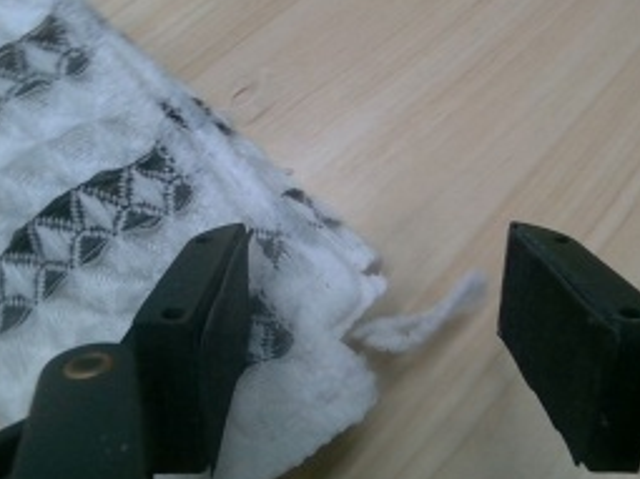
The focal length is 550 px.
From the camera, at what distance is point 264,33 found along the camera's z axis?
0.155 m

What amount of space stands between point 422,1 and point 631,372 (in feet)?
0.434

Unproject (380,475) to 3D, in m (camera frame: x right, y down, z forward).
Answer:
(0.013, 0.051, 0.119)

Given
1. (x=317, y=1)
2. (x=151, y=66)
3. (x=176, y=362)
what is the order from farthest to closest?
(x=317, y=1) > (x=151, y=66) > (x=176, y=362)

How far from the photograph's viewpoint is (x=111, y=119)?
12.4cm

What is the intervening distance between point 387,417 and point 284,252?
0.046m

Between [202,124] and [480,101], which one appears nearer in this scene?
[202,124]

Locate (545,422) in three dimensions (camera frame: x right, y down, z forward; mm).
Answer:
(52, 42, 126)

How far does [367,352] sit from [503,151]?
0.222 feet

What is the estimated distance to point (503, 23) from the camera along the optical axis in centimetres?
16.4

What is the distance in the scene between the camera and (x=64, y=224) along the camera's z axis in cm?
10.9

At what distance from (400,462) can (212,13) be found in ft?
0.424

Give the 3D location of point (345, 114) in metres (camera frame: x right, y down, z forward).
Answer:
(0.007, -0.034, 0.148)

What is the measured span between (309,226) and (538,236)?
46 millimetres

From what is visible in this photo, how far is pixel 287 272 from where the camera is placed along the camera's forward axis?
10.8cm

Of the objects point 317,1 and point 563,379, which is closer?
point 563,379

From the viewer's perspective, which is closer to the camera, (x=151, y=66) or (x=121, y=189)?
(x=121, y=189)

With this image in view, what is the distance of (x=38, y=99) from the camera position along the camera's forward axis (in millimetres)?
125

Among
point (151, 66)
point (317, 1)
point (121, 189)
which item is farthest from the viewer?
point (317, 1)

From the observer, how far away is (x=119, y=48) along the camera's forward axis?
0.135m

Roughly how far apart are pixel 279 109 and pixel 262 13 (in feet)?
0.107

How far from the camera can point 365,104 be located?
150 mm

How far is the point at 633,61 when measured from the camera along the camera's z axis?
0.163 meters
